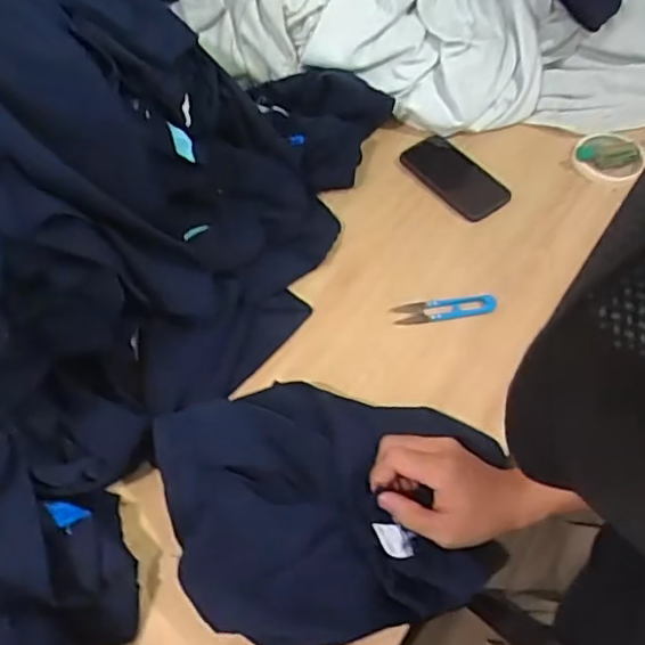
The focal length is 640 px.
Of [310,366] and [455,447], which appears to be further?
[310,366]

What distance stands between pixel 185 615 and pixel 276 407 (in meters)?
0.206

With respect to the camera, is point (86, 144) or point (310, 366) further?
point (310, 366)

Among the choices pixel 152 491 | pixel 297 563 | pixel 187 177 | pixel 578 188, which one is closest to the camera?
pixel 297 563

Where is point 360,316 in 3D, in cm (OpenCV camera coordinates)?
(4.5, -0.7, 75.1)

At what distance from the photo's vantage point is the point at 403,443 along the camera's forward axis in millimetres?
582

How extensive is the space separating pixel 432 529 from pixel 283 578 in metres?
0.136

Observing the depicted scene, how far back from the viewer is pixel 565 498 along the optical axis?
58.0cm

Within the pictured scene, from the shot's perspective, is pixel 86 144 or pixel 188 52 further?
pixel 188 52

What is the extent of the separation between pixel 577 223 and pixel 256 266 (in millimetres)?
409

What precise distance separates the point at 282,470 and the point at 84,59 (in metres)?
0.433

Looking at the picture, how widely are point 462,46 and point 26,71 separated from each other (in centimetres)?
58.8

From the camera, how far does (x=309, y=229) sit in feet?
2.626

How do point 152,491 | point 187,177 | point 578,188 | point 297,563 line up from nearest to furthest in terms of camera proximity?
point 297,563
point 152,491
point 187,177
point 578,188

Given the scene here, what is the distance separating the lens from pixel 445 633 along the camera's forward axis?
626 millimetres

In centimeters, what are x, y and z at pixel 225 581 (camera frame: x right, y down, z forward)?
(-8.2, 21.9, 53.6)

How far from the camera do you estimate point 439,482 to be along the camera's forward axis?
21.81 inches

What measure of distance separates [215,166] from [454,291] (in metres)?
0.317

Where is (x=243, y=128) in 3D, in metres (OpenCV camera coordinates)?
(-0.096, -0.237, 0.775)

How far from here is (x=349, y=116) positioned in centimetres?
87.1

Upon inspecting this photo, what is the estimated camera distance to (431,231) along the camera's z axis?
820 mm

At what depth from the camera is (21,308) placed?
0.520 metres

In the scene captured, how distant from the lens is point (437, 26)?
881mm
